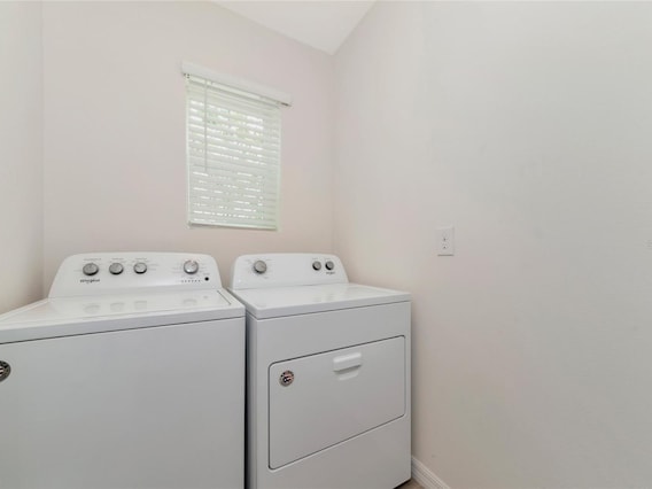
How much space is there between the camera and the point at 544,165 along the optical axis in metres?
0.81

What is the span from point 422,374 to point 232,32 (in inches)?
84.3

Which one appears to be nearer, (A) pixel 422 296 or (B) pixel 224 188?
(A) pixel 422 296

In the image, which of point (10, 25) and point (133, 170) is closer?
point (10, 25)

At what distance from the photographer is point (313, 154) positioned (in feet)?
6.14

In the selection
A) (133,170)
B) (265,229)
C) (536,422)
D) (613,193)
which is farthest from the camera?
(265,229)

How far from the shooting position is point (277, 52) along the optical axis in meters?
1.72

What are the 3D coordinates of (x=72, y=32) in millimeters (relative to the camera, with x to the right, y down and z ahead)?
(-1187, -991, 1213)

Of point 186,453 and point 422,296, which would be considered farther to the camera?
point 422,296

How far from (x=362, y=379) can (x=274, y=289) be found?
55 cm

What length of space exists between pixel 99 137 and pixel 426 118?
156cm

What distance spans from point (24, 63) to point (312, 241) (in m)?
1.53

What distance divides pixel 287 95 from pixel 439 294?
4.99 feet

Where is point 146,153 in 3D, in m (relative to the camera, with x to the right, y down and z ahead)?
(-0.94, -0.48, 1.36)

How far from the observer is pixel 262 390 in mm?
822

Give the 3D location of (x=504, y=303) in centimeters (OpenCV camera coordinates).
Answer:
(60, 20, 90)

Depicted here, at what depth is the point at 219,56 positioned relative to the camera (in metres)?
1.54

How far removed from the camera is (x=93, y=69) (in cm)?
126

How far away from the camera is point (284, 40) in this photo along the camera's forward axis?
1748 millimetres

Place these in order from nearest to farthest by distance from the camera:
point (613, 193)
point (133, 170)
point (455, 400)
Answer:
point (613, 193), point (455, 400), point (133, 170)

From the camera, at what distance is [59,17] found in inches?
46.8

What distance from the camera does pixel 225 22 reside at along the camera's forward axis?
1559 millimetres

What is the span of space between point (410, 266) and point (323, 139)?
45.8 inches
